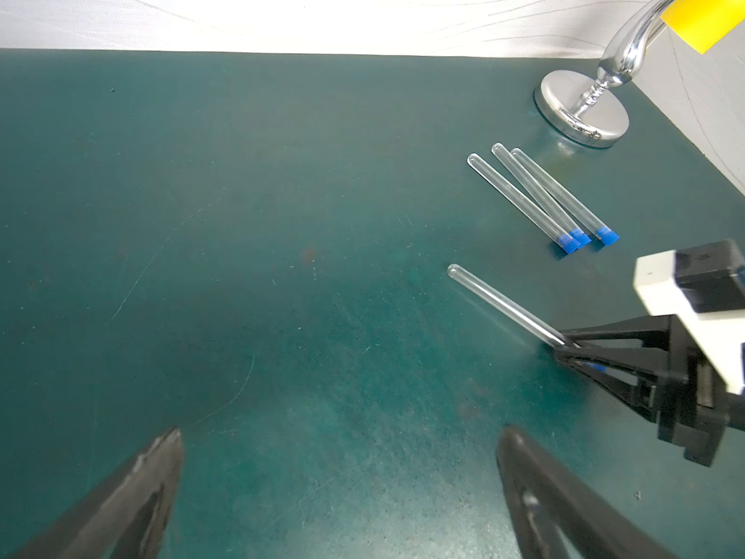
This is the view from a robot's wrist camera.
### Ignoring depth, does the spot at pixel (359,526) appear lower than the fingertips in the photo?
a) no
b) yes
b)

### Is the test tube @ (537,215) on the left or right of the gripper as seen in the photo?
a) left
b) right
b)

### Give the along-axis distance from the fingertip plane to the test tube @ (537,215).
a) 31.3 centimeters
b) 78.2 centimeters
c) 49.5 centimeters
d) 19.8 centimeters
a)

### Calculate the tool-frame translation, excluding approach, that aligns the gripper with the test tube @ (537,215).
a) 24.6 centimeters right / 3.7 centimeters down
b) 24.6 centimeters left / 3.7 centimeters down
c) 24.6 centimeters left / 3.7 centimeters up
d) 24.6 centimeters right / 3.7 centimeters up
a)

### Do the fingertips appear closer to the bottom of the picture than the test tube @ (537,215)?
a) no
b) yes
b)

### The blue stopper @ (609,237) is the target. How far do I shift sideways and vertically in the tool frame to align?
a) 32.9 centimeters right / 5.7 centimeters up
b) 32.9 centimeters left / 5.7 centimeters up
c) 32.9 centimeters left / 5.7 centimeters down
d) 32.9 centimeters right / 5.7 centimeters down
d)

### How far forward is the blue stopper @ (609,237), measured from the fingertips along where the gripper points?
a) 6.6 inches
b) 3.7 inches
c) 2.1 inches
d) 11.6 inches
d)

